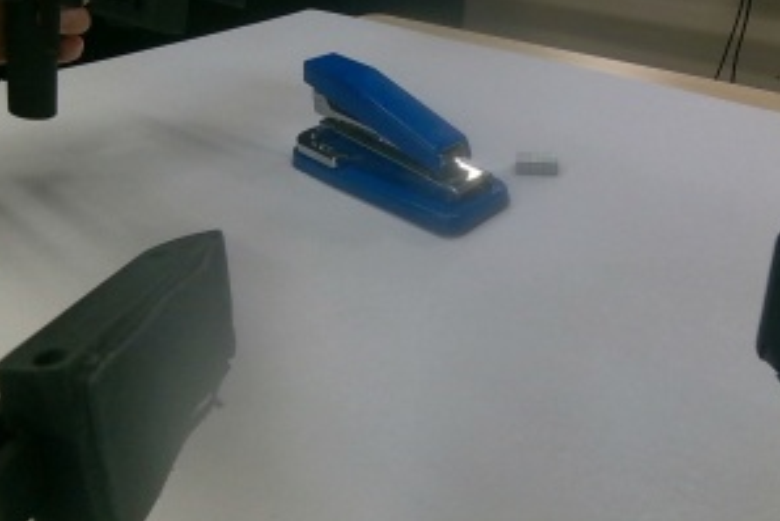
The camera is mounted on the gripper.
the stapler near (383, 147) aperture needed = 6cm
